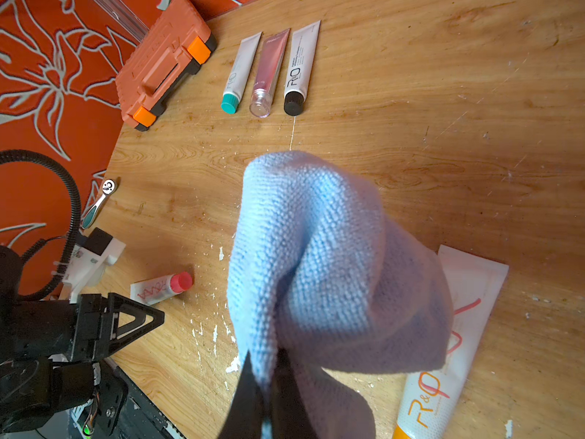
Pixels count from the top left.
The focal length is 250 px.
How far does the camera sit from the orange-capped toothpaste tube at (433,399) in centimeters? Roughly is fine.
About 21 cm.

Can you tell how far the surface at (112,146) is from the camera in centimeters? Roughly is fine.
Its depth is about 65 cm.

Give me the depth of the nubbly light-blue microfibre cloth at (323,266). (in centimeters) Roughly is fine.
8 cm or so.

what is distance of the surface at (357,94) to the camera
(in centimeters) Roughly is fine.
About 34 cm from the camera.

Judging by depth only, is the surface at (189,277) nearer to the viewer than the surface at (551,243)? Yes or no?
no

Tell me if the surface at (74,48) is beyond 90 cm from the camera. Yes or no?
no

How far off is the surface at (486,407) from whoever took this picture in centimeters? Roughly is fine.
I'd estimate 22 cm.

